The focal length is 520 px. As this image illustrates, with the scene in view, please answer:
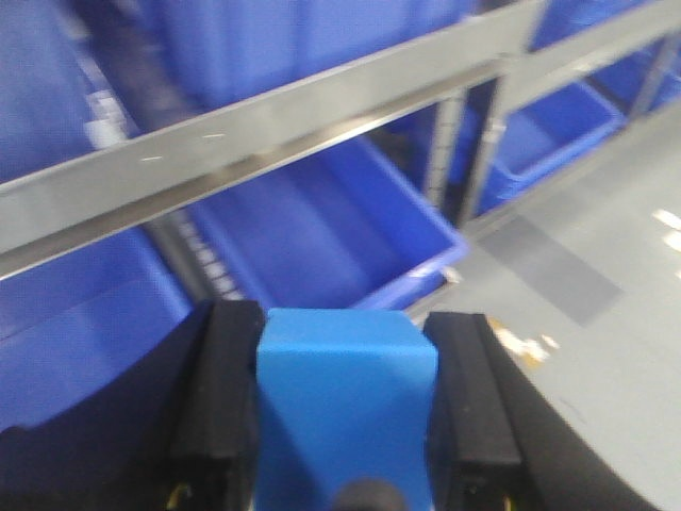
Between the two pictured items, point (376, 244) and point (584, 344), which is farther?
point (584, 344)

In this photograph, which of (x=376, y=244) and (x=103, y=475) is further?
(x=376, y=244)

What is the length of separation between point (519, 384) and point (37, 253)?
0.467 m

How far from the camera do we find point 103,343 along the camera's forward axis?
85.8 centimetres

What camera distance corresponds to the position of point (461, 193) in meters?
1.087

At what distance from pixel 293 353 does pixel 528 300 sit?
1230 millimetres

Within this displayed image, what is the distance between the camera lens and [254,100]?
19.61 inches

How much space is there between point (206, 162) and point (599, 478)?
1.589 ft

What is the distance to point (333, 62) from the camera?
537mm

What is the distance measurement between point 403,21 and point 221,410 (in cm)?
55.8

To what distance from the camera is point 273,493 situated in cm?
10.8

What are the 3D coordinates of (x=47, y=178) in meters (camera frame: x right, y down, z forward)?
(-0.222, -0.044, 0.422)

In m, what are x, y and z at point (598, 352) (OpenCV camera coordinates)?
(0.575, 0.253, 1.133)

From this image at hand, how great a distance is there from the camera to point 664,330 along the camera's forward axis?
3.834ft

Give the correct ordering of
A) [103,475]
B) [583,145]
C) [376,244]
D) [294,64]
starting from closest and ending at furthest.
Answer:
[103,475], [294,64], [376,244], [583,145]

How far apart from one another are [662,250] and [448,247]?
747 millimetres

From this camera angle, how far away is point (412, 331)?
109 millimetres

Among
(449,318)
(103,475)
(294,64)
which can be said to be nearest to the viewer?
(103,475)

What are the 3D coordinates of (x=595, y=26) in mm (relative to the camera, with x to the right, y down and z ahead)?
(479, -373, 956)

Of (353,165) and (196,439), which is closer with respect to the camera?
(196,439)

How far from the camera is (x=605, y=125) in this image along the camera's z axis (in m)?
1.260

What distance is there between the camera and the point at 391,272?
0.988 metres

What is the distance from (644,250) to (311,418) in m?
1.457
